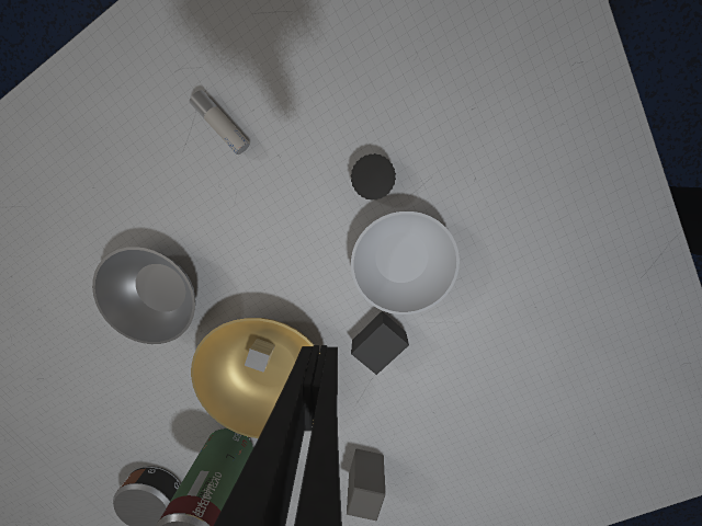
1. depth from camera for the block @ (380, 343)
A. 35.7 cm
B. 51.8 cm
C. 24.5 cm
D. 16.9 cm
A
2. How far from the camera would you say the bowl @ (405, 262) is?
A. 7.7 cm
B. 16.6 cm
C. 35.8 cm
C
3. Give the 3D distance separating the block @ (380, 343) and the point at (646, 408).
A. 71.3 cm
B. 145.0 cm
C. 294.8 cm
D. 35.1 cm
D
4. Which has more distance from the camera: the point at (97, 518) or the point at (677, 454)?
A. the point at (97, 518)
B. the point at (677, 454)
A
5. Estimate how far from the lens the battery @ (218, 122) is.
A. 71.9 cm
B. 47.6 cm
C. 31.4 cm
C
